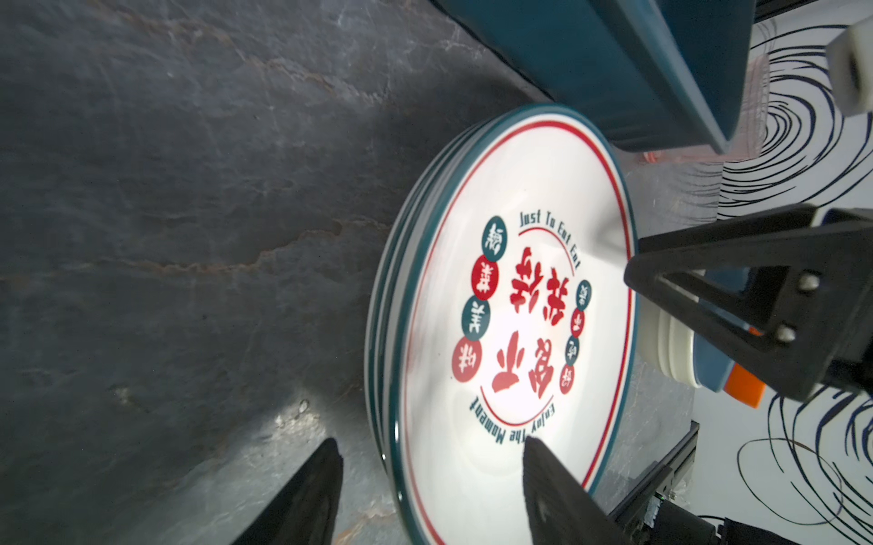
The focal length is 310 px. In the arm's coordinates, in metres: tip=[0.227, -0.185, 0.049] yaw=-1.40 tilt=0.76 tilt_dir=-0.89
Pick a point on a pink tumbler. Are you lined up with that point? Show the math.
Pink tumbler: pixel (754, 108)
Going straight down, the gripper lands at: (409, 435)
Offset right in the picture ≈ 0.294 m
Offset up in the picture ≈ 0.154 m
Picture right, in the arm's axes = (cos(yaw), sin(yaw)) = (cos(-1.40), sin(-1.40)) = (0.170, -0.985)
Picture up, in the arm's axes = (-sin(yaw), cos(yaw)) = (0.985, 0.170)
Move = offset right · picture right + offset up · picture up = 0.294 · (0.170, -0.985) + 0.154 · (0.985, 0.170) = (0.202, -0.263) m
New position = tip + move = (0.227, -0.185) + (0.202, -0.263) = (0.429, -0.448) m
Distance to move = √(0.202² + (-0.263)²) = 0.332 m
Lined up (within 0.02 m)? 0.332 ≥ 0.02, so no
